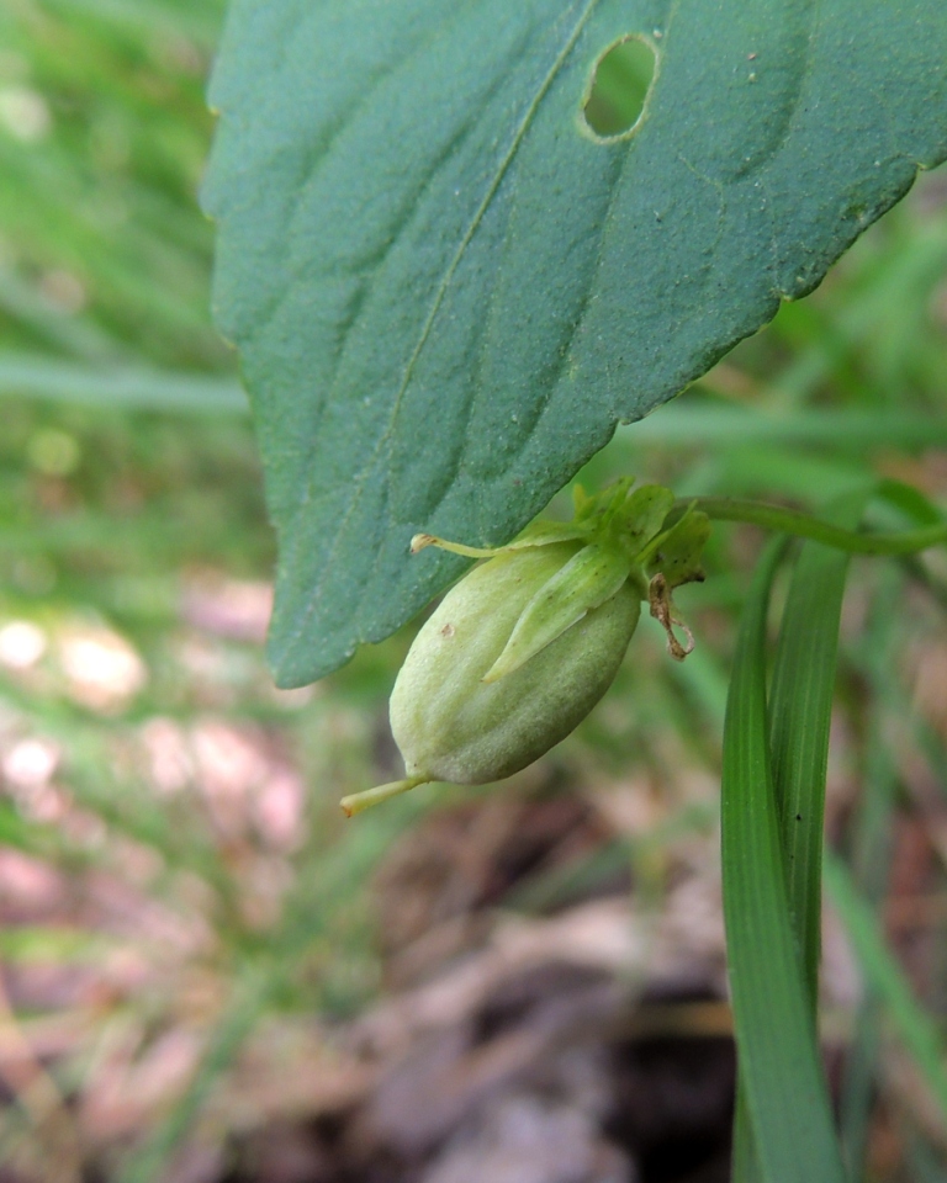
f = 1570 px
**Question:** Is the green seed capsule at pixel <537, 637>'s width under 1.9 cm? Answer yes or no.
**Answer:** yes

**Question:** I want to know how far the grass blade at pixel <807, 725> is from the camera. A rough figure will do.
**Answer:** That's 6 cm.

